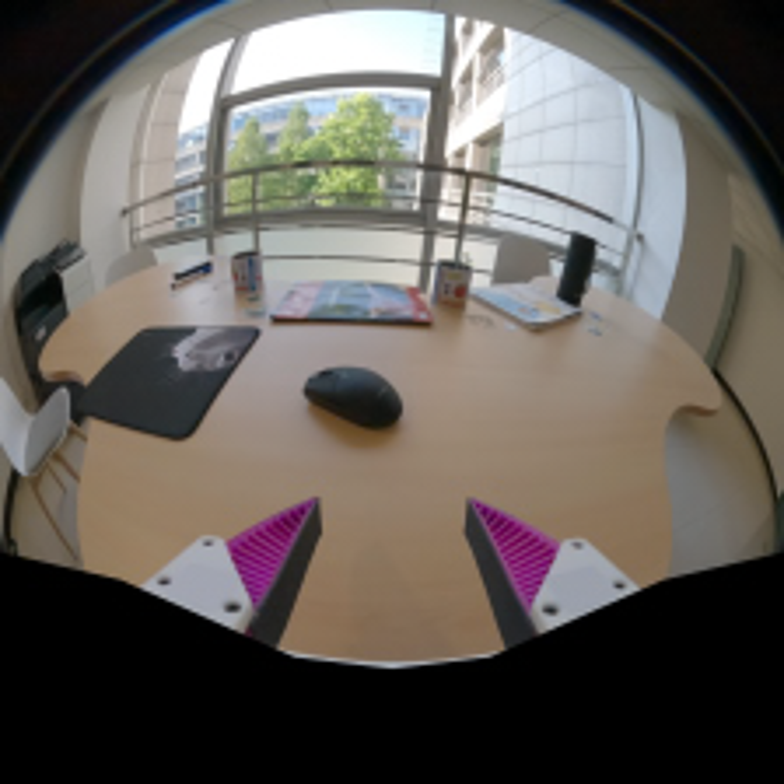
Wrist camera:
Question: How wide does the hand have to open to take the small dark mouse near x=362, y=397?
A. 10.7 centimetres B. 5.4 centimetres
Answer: B. 5.4 centimetres

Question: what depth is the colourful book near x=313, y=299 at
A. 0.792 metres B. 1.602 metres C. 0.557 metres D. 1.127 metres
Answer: C. 0.557 metres

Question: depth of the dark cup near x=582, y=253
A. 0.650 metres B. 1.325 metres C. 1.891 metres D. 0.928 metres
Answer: A. 0.650 metres

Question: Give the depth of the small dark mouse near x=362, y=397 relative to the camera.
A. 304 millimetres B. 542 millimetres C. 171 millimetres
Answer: A. 304 millimetres

